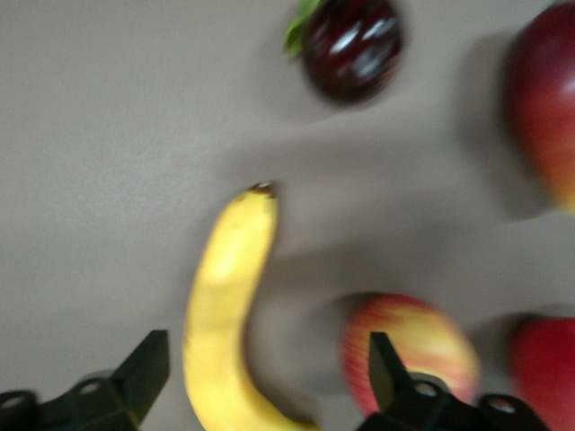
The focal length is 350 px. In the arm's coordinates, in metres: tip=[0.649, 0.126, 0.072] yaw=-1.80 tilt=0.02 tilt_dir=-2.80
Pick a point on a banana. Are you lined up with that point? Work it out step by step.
Banana: pixel (226, 400)
Where the gripper would land: (274, 295)
Error right in the picture ~ -0.029 m
Error up in the picture ~ -0.055 m
Picture right, in the arm's axes = (cos(yaw), sin(yaw)) = (cos(-1.80), sin(-1.80)) = (-0.227, -0.974)
Picture up, in the arm's axes = (-sin(yaw), cos(yaw)) = (0.974, -0.227)
Move = error right * picture right + error up * picture up = -0.029 * (-0.227, -0.974) + (-0.055) * (0.974, -0.227) = (-0.047, 0.041) m
New position = tip + move = (0.649, 0.126) + (-0.047, 0.041) = (0.602, 0.167) m
Distance to move = sqrt((-0.047)**2 + 0.041**2) = 0.062 m
Lined up (within 0.02 m)? 0.062 >= 0.02, so no
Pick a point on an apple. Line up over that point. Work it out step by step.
Apple: pixel (429, 345)
Where the gripper would land: (274, 295)
Error right in the picture ~ 0.085 m
Error up in the picture ~ -0.009 m
Picture right, in the arm's axes = (cos(yaw), sin(yaw)) = (cos(-1.80), sin(-1.80)) = (-0.227, -0.974)
Picture up, in the arm's axes = (-sin(yaw), cos(yaw)) = (0.974, -0.227)
Move = error right * picture right + error up * picture up = 0.085 * (-0.227, -0.974) + (-0.009) * (0.974, -0.227) = (-0.028, -0.081) m
New position = tip + move = (0.649, 0.126) + (-0.028, -0.081) = (0.621, 0.045) m
Distance to move = sqrt((-0.028)**2 + (-0.081)**2) = 0.086 m
Lined up before the move (within 0.02 m)? 0.086 >= 0.02, so no
